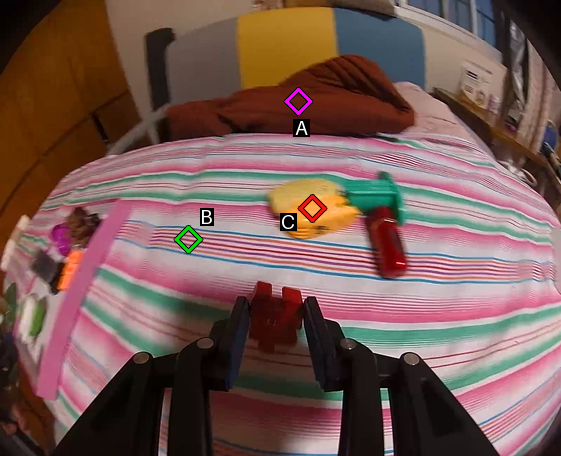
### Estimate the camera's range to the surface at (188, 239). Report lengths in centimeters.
21.6

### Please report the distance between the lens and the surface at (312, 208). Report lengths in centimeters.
19.4

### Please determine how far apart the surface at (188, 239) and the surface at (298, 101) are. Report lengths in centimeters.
28.6

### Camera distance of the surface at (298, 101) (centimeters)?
30.7

